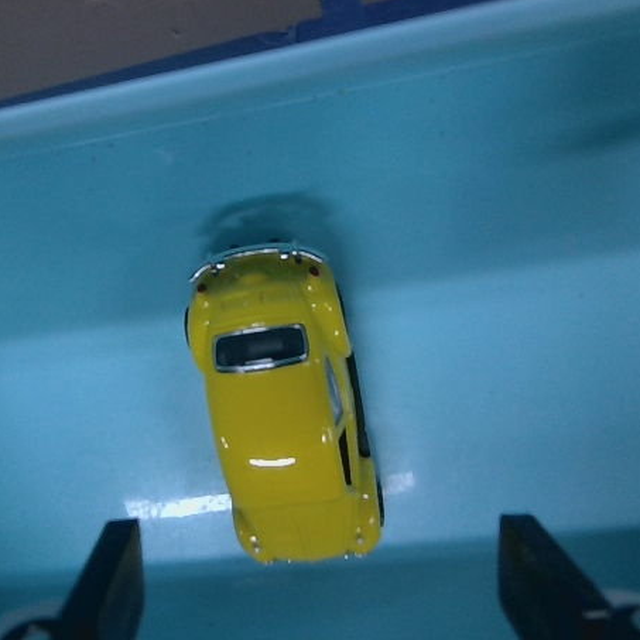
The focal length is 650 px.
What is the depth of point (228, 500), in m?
0.230
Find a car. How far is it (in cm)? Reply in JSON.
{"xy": [267, 335], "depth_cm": 16.7}
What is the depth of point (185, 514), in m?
0.234
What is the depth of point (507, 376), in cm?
20.1
